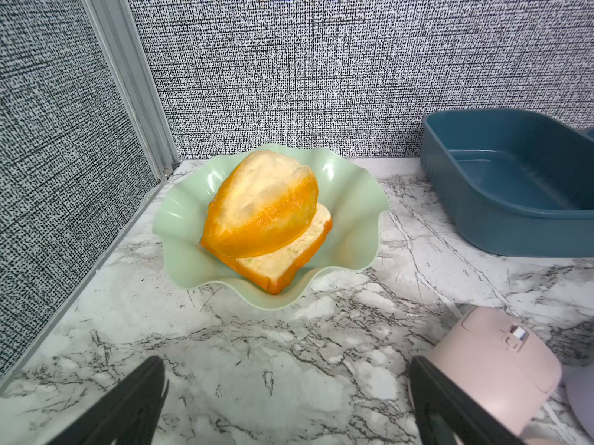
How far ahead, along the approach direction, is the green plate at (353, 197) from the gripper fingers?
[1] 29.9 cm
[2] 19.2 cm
2
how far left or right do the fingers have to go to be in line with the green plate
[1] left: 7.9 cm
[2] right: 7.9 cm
2
